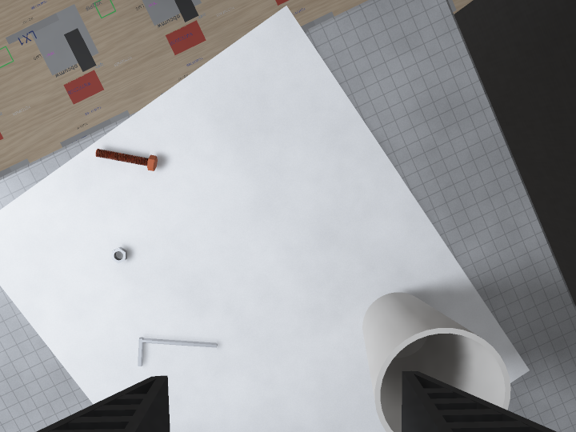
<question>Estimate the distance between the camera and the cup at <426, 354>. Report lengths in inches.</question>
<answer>16.0 inches</answer>
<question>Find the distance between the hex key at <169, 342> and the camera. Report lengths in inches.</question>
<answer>16.3 inches</answer>
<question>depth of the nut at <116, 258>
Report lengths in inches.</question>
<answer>16.0 inches</answer>
